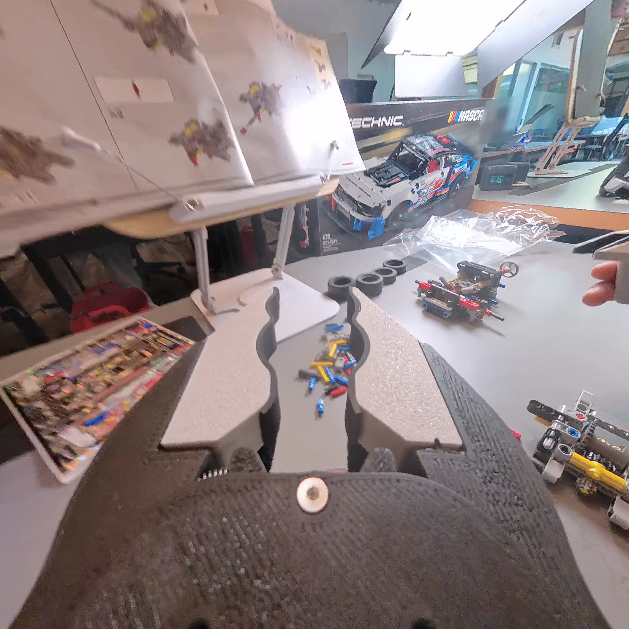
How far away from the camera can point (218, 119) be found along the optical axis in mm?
261

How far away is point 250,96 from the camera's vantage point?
0.955 ft

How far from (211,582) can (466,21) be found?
0.75m

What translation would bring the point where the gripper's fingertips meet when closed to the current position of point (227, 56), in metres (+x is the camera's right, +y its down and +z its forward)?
(-0.092, -0.257, 0.125)

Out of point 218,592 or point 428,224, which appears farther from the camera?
point 428,224

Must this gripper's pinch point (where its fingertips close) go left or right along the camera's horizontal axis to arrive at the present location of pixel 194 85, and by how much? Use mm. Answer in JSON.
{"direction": "left", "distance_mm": 113}

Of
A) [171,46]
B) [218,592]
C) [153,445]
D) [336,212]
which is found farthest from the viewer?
[336,212]

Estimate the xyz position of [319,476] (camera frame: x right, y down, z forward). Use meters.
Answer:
(0.001, 0.032, 0.053)

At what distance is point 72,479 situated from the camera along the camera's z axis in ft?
0.67

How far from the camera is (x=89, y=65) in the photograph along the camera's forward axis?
206 mm

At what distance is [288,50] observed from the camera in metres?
0.34

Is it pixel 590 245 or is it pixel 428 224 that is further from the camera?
pixel 428 224

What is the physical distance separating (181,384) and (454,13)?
0.69 meters

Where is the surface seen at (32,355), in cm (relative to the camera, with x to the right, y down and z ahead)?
(-36.2, 5.2, 34.0)

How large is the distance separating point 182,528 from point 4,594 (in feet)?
0.73

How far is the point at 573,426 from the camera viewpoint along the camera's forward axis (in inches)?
7.57

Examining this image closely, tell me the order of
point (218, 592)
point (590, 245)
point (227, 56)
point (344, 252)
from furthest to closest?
1. point (344, 252)
2. point (227, 56)
3. point (590, 245)
4. point (218, 592)

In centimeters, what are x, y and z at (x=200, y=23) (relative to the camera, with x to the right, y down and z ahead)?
(-11.4, -29.1, 26.4)

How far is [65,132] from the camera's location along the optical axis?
0.20 m

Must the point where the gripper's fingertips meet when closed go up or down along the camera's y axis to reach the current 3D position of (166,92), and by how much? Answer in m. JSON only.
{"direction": "up", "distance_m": 0.183}

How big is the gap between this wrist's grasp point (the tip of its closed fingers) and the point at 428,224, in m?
0.48

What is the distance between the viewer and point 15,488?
200 millimetres

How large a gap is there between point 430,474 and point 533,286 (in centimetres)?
47.7

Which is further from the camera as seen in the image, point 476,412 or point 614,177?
point 614,177

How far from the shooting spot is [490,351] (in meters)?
0.29

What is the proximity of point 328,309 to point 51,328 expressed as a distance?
2204 mm

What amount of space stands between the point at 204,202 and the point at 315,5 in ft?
18.00
